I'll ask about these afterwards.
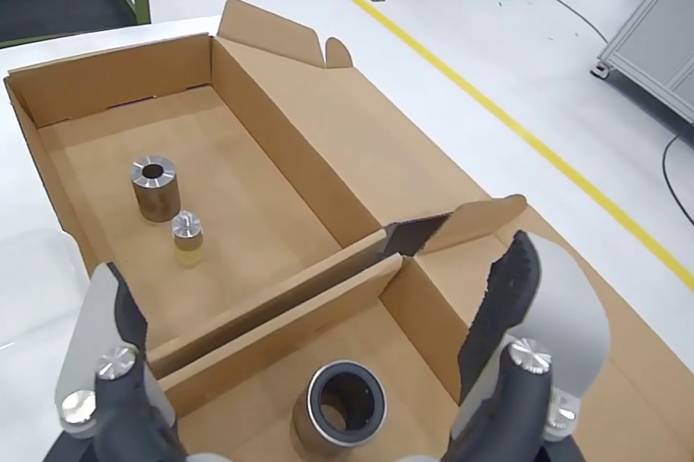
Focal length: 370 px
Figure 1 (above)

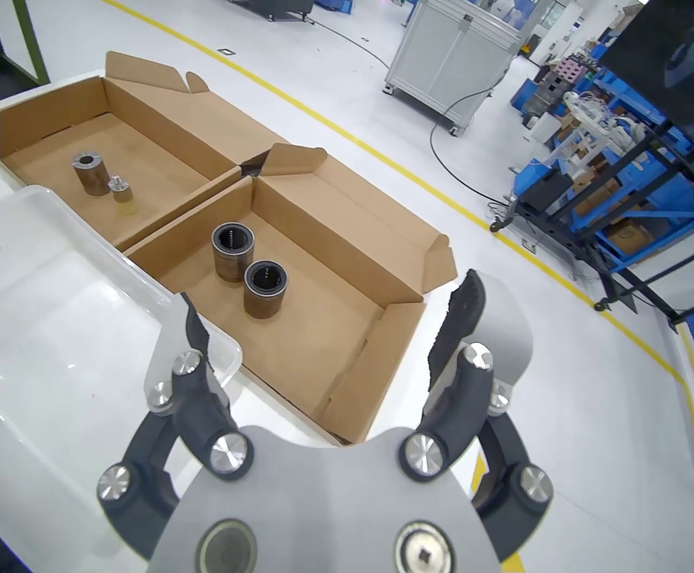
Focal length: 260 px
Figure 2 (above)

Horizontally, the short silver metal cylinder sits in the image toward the left.
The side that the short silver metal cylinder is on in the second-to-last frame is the left.
